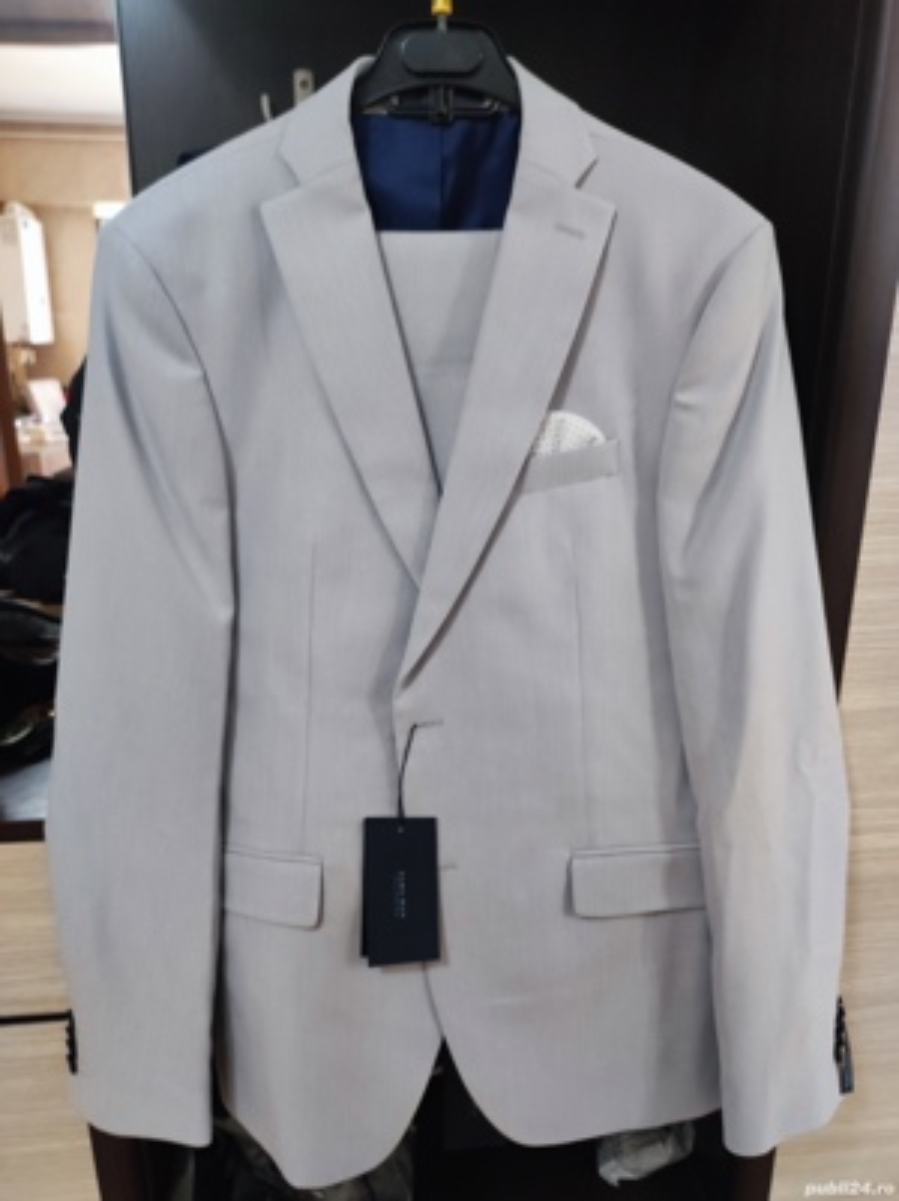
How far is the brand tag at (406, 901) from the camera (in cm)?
60.5
